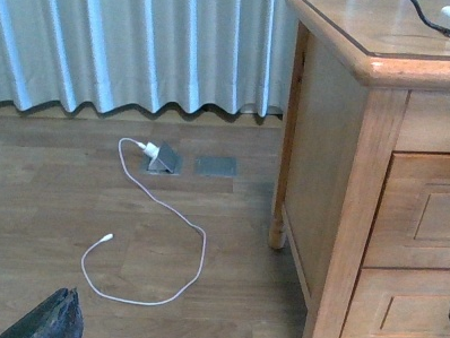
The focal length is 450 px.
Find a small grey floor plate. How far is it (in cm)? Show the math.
Position in the image: (208, 165)
Endpoints: (194, 165), (236, 167)
Size in the image = √((236 - 194)² + (167 - 165)²) = 42 px
Physical size ≈ 12.3 cm
Depth = focal length · physical size / size in the image = 450 · 12.3 / 42 = 131.8 cm
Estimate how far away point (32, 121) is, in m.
1.58
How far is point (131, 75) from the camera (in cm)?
156.3
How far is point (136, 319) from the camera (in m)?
0.82
